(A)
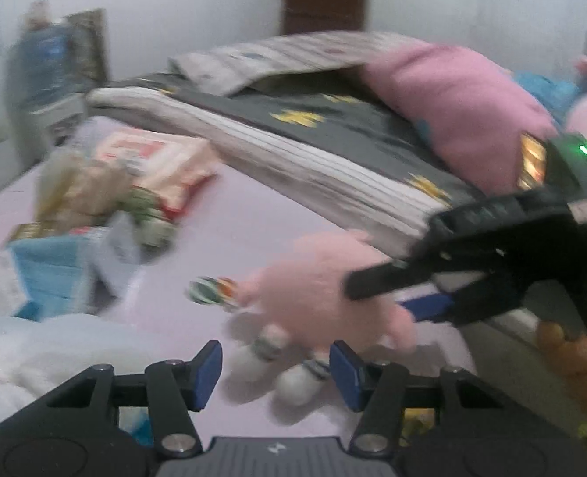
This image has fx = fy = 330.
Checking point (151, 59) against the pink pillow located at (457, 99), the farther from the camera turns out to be point (151, 59).
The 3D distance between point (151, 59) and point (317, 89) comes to 1580 mm.
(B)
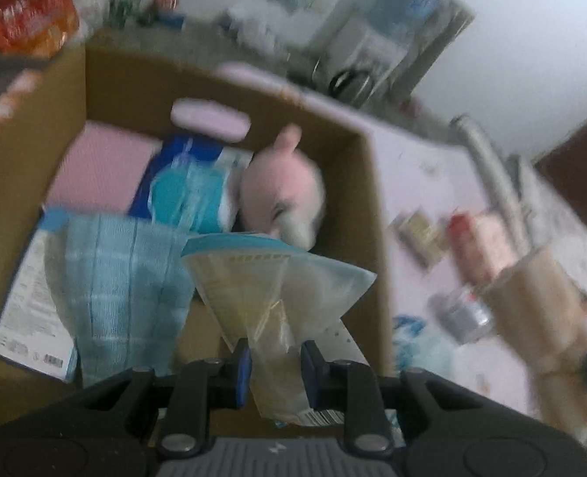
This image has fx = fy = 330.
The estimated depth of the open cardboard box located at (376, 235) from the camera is 243 mm.
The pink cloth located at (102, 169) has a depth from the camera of 252 mm.
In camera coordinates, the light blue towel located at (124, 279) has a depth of 195 mm.
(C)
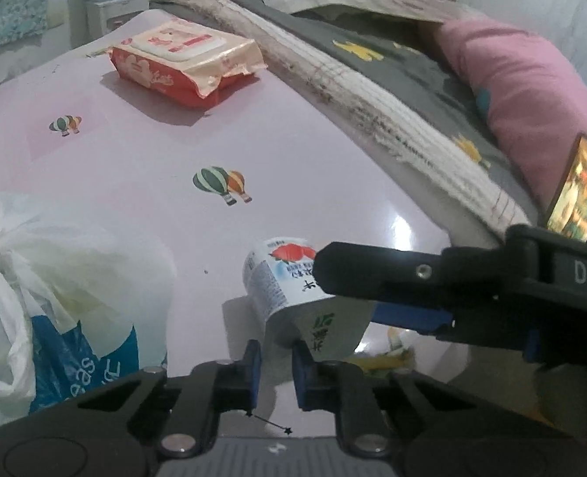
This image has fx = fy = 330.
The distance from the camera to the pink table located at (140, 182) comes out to 256 mm.
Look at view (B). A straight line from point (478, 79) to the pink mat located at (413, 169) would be 1740 mm long.
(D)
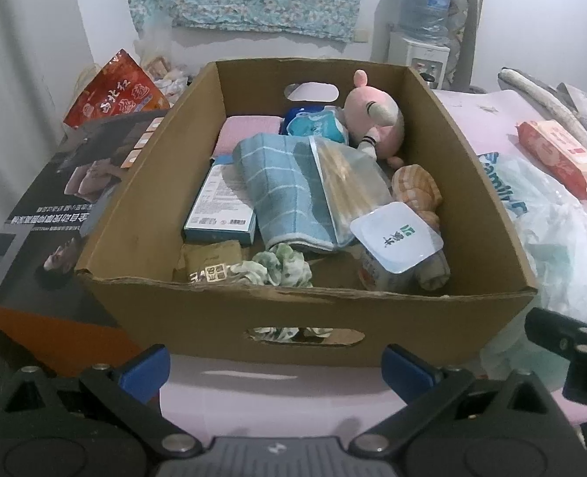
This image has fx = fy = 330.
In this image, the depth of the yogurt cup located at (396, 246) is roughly 248 mm.
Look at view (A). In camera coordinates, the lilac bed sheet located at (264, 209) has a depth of 360 mm.
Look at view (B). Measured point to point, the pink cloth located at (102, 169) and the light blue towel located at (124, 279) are 120 mm apart.
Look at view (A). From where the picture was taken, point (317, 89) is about 651 mm away.
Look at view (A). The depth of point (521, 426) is 52 mm.
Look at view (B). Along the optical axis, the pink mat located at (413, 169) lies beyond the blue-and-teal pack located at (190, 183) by 300 mm.
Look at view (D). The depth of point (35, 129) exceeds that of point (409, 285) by 792 mm.
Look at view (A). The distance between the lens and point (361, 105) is 596 mm.
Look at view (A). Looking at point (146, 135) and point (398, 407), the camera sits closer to point (398, 407).
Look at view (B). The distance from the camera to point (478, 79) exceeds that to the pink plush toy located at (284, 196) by 1432 mm.
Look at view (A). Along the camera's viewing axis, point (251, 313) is 266 mm out.
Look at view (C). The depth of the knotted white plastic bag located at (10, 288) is 98 mm.
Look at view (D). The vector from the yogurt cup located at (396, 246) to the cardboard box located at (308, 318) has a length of 100 mm.
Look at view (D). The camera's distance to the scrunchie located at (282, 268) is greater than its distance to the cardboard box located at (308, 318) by 68 mm.
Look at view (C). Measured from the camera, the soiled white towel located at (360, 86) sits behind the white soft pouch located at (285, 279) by 209 mm.
